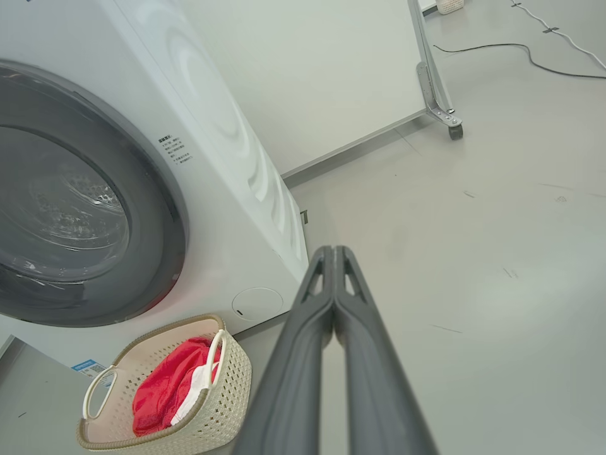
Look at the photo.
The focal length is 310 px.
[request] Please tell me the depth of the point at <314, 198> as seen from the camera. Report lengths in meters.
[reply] Roughly 1.232 m from the viewpoint.
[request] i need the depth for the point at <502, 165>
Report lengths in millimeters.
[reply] Around 862 mm.
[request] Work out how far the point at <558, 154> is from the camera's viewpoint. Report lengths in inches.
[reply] Close to 31.0 in.
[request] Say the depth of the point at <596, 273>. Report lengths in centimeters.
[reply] 51.3 cm or so.
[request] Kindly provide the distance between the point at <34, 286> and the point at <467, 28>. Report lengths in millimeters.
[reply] 2640 mm
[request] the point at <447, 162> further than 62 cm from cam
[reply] Yes
